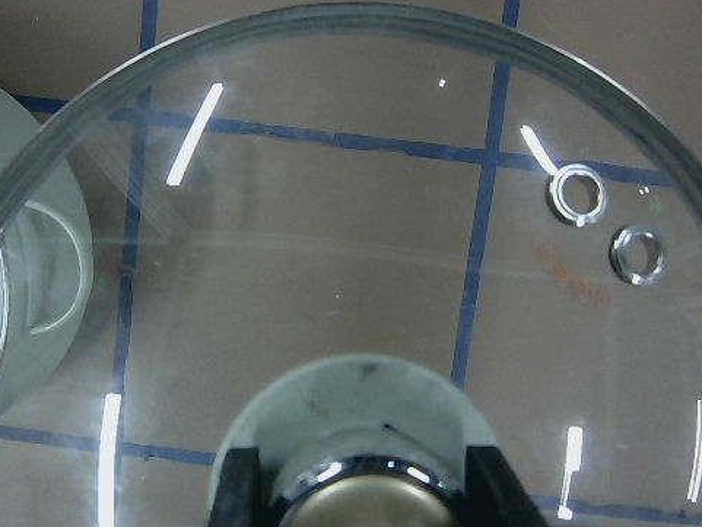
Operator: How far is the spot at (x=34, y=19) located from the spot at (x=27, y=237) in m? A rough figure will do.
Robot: Roughly 0.17 m
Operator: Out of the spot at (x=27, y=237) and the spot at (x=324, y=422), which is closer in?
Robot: The spot at (x=324, y=422)
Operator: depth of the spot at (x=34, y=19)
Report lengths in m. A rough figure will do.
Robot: Roughly 0.43 m
